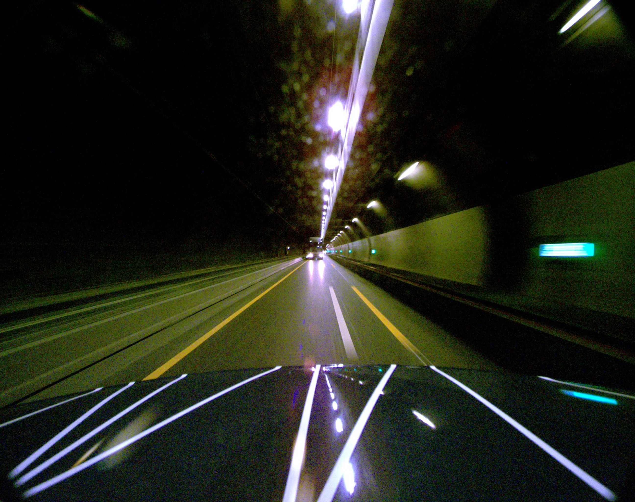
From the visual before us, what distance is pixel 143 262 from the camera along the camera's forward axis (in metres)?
13.5

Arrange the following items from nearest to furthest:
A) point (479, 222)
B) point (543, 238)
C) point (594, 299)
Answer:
point (594, 299)
point (543, 238)
point (479, 222)

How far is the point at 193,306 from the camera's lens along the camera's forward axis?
18.6ft

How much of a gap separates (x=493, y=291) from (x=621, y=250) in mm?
3313

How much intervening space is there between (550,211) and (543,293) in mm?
2128

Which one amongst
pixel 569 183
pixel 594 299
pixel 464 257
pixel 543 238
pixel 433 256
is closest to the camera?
pixel 594 299

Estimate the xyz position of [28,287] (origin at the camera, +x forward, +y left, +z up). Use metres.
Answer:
(8.16, 10.63, -1.23)

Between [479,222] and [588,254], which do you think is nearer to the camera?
[588,254]

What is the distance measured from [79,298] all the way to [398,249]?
18.0m

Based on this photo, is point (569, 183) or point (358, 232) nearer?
point (569, 183)

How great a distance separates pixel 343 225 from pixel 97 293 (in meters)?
28.4

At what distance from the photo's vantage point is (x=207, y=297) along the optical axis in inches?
250

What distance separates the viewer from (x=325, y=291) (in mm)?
9286

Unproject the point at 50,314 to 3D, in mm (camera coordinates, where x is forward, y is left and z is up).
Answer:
(6523, 7844, -1793)

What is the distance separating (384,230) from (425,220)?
25.6 feet

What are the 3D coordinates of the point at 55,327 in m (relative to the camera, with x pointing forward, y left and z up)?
(5.38, 6.36, -1.77)

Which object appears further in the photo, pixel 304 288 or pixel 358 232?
pixel 358 232

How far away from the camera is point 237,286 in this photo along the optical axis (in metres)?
8.58

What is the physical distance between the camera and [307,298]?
7945mm

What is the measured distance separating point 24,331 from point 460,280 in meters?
13.4

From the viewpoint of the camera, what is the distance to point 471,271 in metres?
8.81

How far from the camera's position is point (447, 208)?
9910mm

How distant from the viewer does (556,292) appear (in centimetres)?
560
